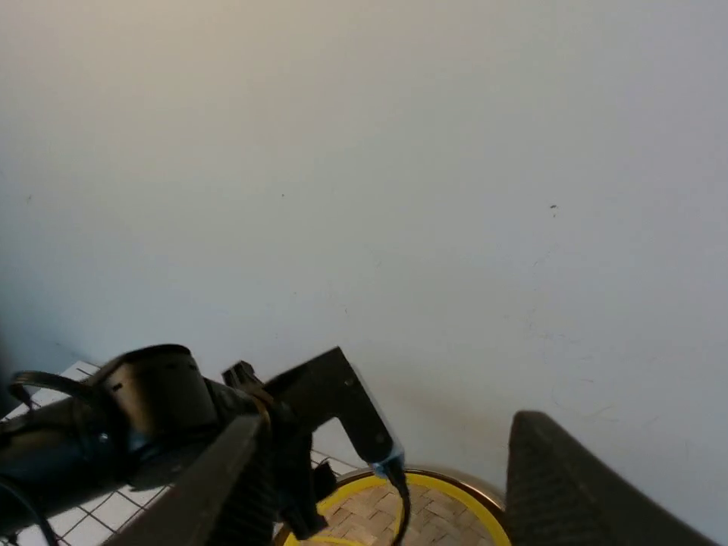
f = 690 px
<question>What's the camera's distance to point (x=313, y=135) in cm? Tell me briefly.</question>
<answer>It's about 58.6 centimeters away.</answer>
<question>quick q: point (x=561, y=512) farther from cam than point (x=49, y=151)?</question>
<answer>No</answer>
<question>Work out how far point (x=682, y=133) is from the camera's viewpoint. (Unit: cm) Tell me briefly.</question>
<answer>That's 43.1 centimeters.</answer>
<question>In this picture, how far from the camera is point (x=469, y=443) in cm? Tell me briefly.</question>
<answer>Its depth is about 70.0 centimeters.</answer>
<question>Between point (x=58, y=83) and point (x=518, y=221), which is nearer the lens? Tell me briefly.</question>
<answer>Closer: point (x=518, y=221)</answer>
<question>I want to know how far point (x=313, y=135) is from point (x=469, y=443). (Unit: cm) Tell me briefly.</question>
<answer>34.7 centimeters or so.</answer>
